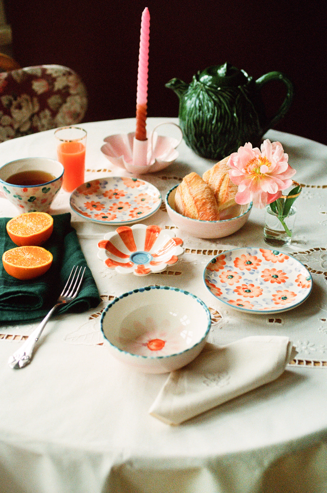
Could you tell me the width of the white bowl with teal rim @ (155, 328)?

15.1cm.

I need to know which of the green ceramic teapot and the white bowl with teal rim @ (155, 328) is farther from the camera.

The green ceramic teapot.

narrower than 10cm, the cream linen napkin @ (221, 376)? Answer yes or no.

Yes.

the green ceramic teapot, width

23.8cm.

